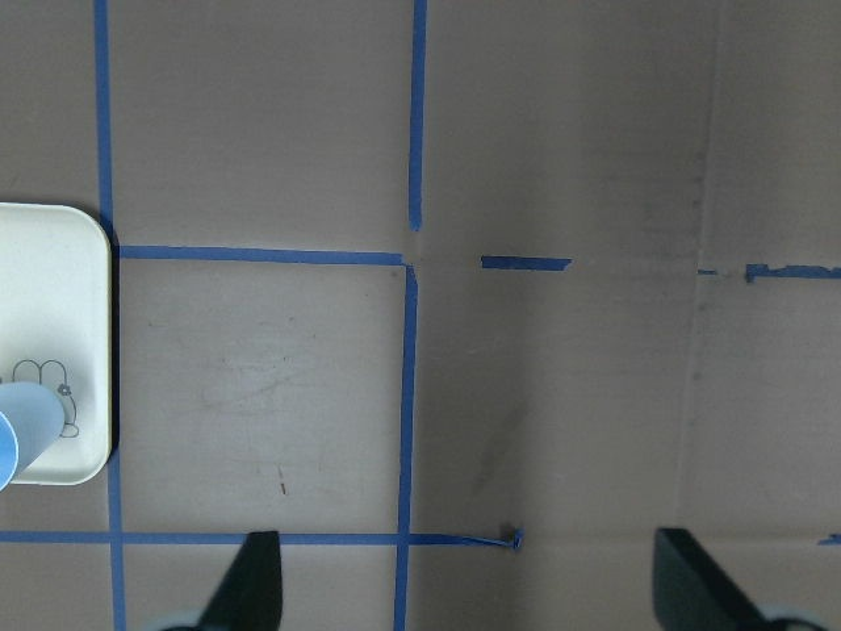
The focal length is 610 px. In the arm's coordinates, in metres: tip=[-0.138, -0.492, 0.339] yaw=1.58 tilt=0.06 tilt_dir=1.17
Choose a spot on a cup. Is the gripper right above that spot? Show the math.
Cup: pixel (30, 406)
Where the gripper would land: (417, 335)
Offset right in the image ≈ -0.284 m
Offset up in the image ≈ -0.041 m
Image right, in the arm's axes = (cos(yaw), sin(yaw)) = (cos(1.58), sin(1.58)) = (-0.009, 1.000)
Image up, in the arm's axes = (-sin(yaw), cos(yaw)) = (-1.000, -0.009)
Move = offset right * image right + offset up * image up = -0.284 * (-0.009, 1.000) + (-0.041) * (-1.000, -0.009) = (0.044, -0.284) m
Target = tip + move = (-0.138, -0.492) + (0.044, -0.284) = (-0.094, -0.776) m
Distance to move = sqrt(0.044^2 + (-0.284)^2) = 0.287 m
Lined up (within 0.02 m)? 0.287 >= 0.02, so no
